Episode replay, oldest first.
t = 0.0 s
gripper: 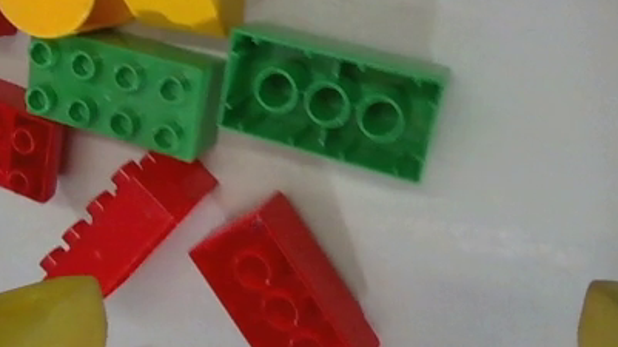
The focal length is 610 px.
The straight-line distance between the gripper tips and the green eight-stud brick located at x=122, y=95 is 12.7 cm.
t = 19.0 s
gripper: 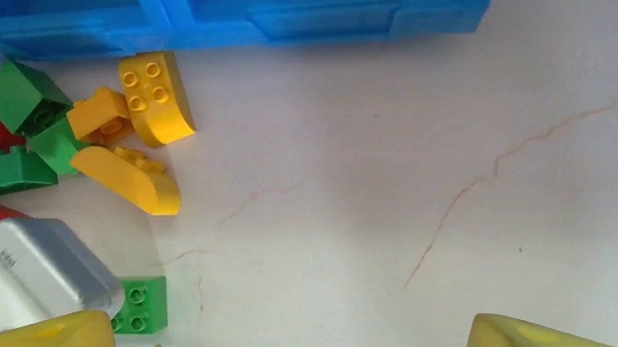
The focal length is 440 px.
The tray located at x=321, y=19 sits 16.9 cm from the gripper's fingertips.
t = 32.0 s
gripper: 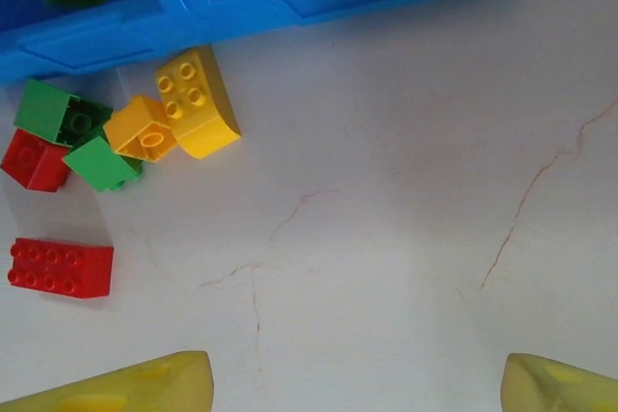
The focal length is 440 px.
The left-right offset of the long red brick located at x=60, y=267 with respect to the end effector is 18.2 cm to the left.
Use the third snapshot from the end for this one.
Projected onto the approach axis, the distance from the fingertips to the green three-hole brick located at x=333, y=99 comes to 9.0 cm.
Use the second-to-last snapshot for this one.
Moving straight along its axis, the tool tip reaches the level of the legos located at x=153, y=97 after 18.7 cm.
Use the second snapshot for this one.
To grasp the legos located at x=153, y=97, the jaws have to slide left.
